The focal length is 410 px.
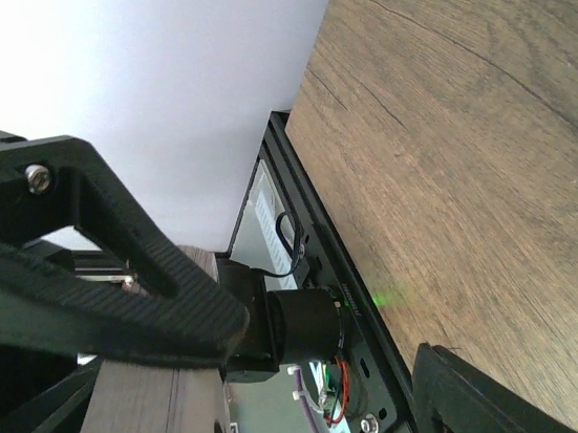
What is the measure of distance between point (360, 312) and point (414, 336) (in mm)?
61

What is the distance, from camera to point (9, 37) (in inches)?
15.98

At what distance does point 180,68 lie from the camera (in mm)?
480

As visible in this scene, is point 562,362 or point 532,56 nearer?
point 562,362

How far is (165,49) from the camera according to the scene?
45.9 cm

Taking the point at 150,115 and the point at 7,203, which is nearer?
the point at 7,203

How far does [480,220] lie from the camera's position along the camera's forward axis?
0.789 feet

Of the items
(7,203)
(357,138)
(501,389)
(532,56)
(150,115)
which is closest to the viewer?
(501,389)

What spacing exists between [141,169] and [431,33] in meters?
0.415

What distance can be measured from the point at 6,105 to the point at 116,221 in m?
0.469

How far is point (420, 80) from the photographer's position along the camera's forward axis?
0.292 meters

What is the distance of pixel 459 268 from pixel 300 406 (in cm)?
27.0

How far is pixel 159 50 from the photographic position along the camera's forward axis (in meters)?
0.459

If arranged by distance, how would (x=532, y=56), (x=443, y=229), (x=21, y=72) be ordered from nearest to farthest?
(x=532, y=56)
(x=443, y=229)
(x=21, y=72)

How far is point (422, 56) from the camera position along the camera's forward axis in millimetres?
291

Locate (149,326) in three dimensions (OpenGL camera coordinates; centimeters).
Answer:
(-2.5, -2.0, -7.2)

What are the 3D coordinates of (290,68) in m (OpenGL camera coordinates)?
(0.001, 0.187, -0.520)

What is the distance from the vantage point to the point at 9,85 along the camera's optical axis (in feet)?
1.436

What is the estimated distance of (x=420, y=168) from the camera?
0.288 metres

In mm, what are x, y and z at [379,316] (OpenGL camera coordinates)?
(71, -79, -327)

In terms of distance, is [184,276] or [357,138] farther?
[357,138]

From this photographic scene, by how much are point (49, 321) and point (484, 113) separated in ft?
0.802

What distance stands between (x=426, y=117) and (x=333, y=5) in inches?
7.74
